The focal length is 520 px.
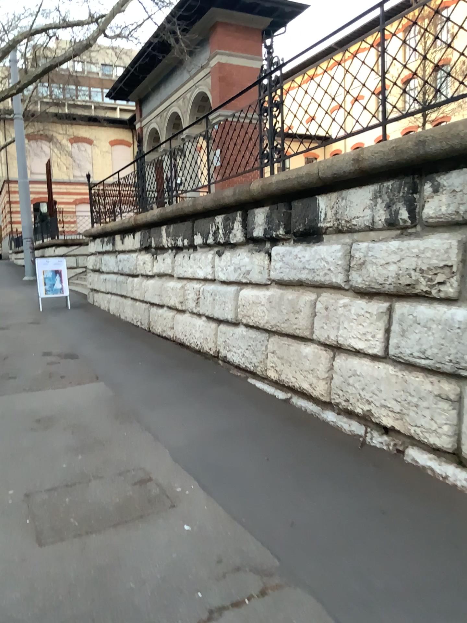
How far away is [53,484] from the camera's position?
3.13 metres

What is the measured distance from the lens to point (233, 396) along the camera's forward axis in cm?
484

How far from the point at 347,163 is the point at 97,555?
9.70 ft

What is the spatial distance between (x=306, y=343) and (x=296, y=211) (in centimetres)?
116

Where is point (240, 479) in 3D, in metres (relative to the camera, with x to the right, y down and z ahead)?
(0.05, 1.07, 3.17)

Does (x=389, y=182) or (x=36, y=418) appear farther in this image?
(x=36, y=418)

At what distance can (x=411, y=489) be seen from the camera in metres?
2.99

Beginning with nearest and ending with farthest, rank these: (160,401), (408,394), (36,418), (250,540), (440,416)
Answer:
(250,540) < (440,416) < (408,394) < (36,418) < (160,401)

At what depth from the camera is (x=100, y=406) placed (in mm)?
4516

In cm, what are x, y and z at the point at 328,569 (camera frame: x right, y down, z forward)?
(42, 115, 225)

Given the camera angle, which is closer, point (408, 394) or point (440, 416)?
point (440, 416)

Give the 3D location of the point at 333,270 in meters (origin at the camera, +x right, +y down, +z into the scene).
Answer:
(0.80, -0.27, 4.11)

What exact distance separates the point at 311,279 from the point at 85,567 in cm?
283

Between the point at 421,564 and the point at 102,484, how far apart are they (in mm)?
1828

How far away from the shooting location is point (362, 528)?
8.47ft

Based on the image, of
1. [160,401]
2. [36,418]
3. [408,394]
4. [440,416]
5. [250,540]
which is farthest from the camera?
[160,401]

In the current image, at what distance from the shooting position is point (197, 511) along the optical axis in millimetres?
2797

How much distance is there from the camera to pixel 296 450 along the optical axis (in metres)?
3.57

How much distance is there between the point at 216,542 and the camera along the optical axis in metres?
2.48

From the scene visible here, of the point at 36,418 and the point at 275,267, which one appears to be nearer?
the point at 36,418

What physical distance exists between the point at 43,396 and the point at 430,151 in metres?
3.81

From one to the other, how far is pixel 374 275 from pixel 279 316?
1.29 meters

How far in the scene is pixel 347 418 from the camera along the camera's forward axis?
3928 mm
